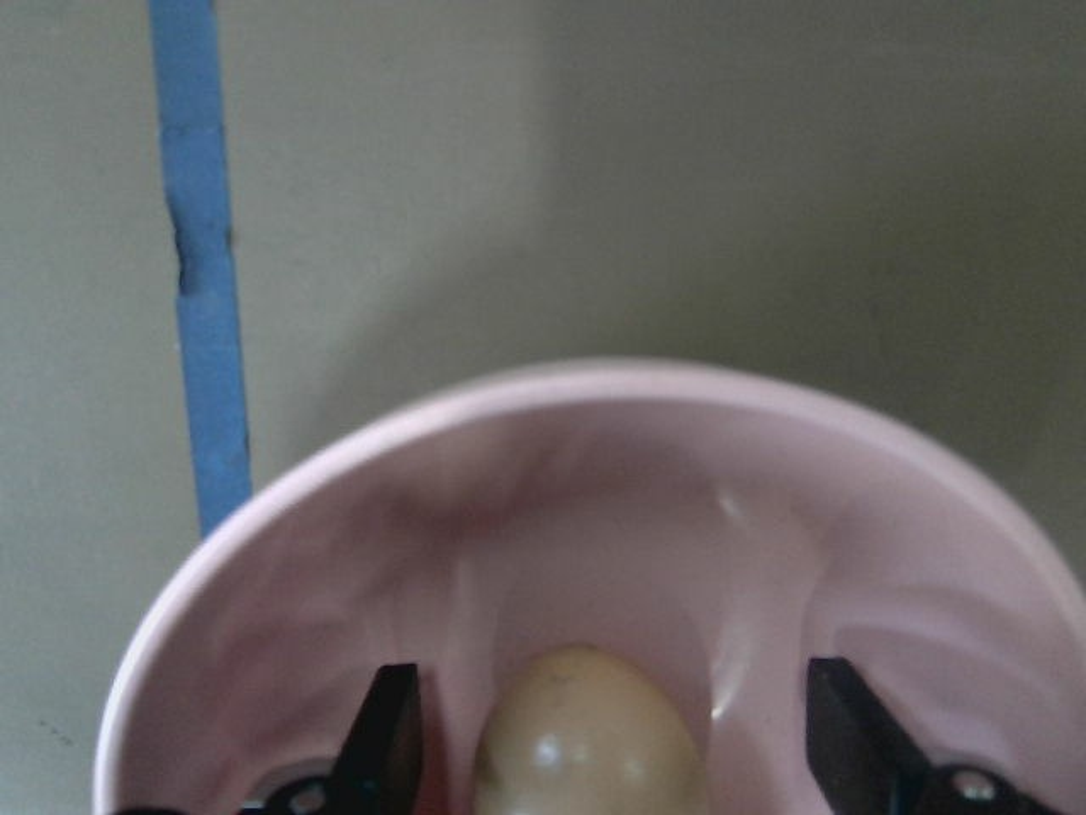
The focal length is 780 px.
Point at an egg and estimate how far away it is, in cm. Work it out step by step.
Position in the image: (582, 737)
Endpoints: (484, 730), (688, 730)
Apparent size = 688 − 484 = 204 px
Physical size ≈ 4.0 cm
Distance from the camera = focal length × physical size ÷ apparent size = 780 × 4.0 ÷ 204 = 15.3 cm
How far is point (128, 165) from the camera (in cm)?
12.7
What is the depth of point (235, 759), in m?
0.141
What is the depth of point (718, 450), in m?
0.140
